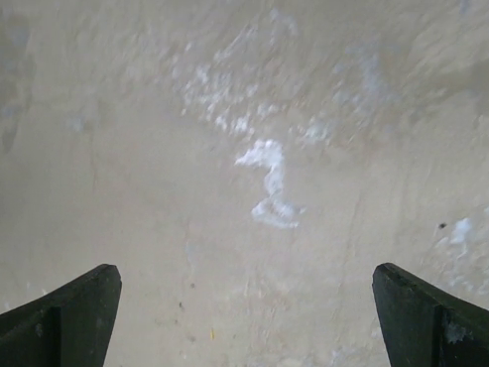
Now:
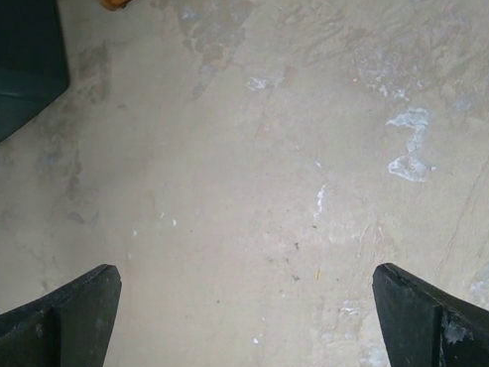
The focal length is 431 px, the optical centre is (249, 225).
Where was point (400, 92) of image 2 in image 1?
[241, 123]
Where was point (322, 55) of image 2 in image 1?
[136, 82]
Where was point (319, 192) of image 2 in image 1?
[186, 248]
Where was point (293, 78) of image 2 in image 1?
[111, 115]
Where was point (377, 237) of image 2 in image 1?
[262, 291]
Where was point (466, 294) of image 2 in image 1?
[369, 339]
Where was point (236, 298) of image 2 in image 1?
[138, 362]
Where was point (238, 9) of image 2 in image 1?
[13, 27]
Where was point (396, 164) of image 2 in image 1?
[260, 209]
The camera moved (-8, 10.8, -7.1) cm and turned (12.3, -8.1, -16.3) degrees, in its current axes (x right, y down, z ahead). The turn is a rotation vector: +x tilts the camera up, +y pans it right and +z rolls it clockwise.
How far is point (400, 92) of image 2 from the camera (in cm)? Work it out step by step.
In image 1: (241, 123)
Lens distortion: small
With the camera's turn undone = (241, 123) rotated by (-12.3, 8.1, 16.3) degrees = (317, 226)
Shift in y = 226 - 92 = 134 px
Pixels from centre = 226 - 225 = 1 px
Depth = (focal length * move down - pixels from centre * move ahead) / shift = (431 * 10.8 - 1 * (-7.1)) / 134 = (4654.8 - (-7.1)) / 134 = 4661.9 / 134 = 34.8 cm
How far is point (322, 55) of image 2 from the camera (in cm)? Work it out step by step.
In image 1: (136, 82)
Lens distortion: small
With the camera's turn undone = (136, 82) rotated by (-12.3, 8.1, 16.3) degrees = (231, 165)
Shift in y = 165 - 55 = 110 px
Pixels from centre = 165 - 225 = -60 px
Depth = (focal length * move down - pixels from centre * move ahead) / shift = (431 * 10.8 - (-60) * (-7.1)) / 110 = (4654.8 - 426) / 110 = 4228.8 / 110 = 38.4 cm
